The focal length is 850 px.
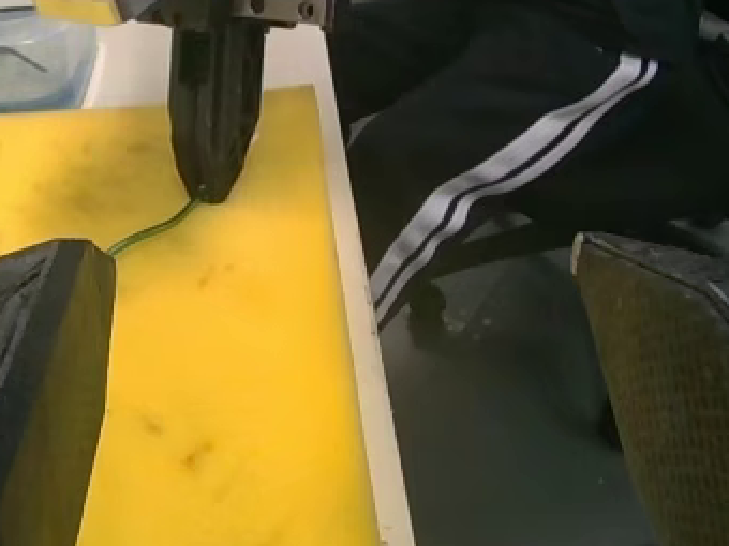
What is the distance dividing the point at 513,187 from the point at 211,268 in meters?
0.544

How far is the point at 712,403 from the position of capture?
3.00 inches

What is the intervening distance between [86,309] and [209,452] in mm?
163

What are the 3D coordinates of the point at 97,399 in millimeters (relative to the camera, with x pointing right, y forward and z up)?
(-30, 93, -14)

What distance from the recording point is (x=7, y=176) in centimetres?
33.4

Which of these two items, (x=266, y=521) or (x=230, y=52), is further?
(x=230, y=52)

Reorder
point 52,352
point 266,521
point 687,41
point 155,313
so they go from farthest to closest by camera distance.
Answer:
point 687,41 > point 155,313 > point 266,521 > point 52,352

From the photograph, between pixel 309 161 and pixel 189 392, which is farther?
pixel 309 161

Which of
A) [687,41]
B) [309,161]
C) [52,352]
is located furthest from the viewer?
[687,41]

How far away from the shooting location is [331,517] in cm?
22.8

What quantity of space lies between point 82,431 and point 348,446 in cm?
16.6

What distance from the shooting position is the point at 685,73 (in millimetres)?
807

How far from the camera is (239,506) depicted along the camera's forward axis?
0.749 feet

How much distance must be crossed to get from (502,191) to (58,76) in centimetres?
49.1

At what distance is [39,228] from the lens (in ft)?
1.015

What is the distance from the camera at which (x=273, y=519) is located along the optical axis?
0.226m

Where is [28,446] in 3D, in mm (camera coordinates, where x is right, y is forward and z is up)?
(-25, 63, -13)

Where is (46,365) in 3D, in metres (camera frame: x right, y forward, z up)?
(-0.026, 0.067, -0.008)

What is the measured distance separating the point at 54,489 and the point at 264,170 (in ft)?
0.914

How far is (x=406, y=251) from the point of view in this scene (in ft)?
2.685

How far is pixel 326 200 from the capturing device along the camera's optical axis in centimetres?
32.9

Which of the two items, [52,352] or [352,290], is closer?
[52,352]
